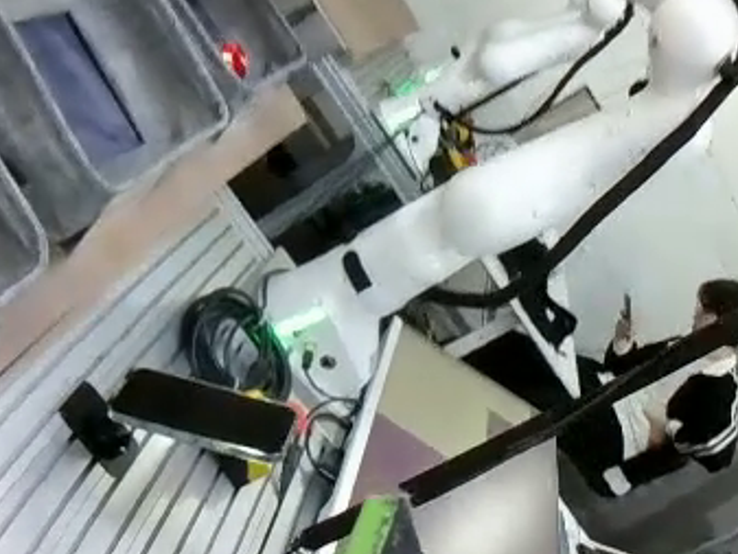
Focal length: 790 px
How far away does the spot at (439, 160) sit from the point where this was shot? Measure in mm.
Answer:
2290 millimetres
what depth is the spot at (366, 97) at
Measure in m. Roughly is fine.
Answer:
2.12 metres
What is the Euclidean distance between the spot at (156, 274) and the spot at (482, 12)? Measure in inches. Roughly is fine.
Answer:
110 inches
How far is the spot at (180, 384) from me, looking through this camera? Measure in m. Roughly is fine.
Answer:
0.72 metres
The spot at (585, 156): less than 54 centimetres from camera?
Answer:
no
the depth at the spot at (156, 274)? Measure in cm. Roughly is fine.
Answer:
94 centimetres
